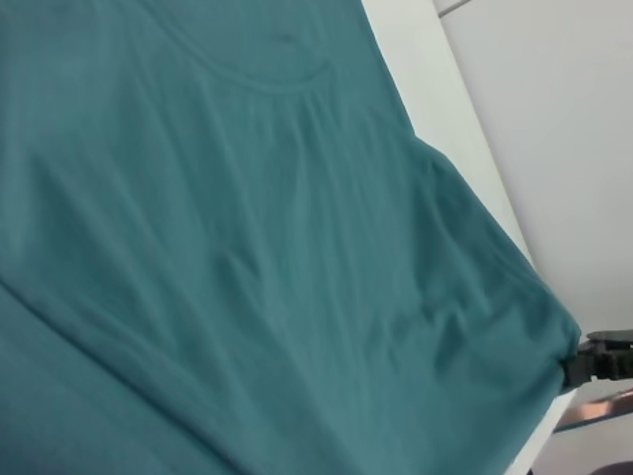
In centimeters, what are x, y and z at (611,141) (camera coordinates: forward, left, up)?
(82.3, -28.7, 9.3)

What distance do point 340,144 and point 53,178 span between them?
24.5 cm

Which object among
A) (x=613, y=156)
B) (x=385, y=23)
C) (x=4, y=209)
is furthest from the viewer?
(x=613, y=156)

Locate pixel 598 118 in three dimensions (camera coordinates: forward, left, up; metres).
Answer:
(0.825, -0.275, 0.116)

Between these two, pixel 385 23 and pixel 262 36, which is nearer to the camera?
pixel 262 36

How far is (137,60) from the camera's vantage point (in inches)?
12.84

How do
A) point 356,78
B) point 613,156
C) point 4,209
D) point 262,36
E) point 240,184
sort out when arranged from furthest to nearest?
1. point 613,156
2. point 356,78
3. point 262,36
4. point 240,184
5. point 4,209

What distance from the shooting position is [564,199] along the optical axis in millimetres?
844

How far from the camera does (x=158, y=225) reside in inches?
11.57

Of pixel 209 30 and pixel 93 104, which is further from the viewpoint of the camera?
pixel 209 30

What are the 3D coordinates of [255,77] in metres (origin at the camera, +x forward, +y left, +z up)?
(0.417, 0.030, 0.080)

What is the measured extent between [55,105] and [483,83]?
2.168ft

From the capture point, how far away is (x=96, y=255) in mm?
254

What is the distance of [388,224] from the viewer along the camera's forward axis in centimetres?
49.0

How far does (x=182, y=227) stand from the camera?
308mm

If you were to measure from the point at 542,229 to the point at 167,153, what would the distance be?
2.001 ft

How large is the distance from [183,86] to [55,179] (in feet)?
0.355

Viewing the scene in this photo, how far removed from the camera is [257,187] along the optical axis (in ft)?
1.224

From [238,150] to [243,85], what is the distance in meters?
0.047

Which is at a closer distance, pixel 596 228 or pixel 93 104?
pixel 93 104

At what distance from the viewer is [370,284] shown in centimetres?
43.8

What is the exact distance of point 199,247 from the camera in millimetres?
313

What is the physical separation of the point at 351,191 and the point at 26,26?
0.225m
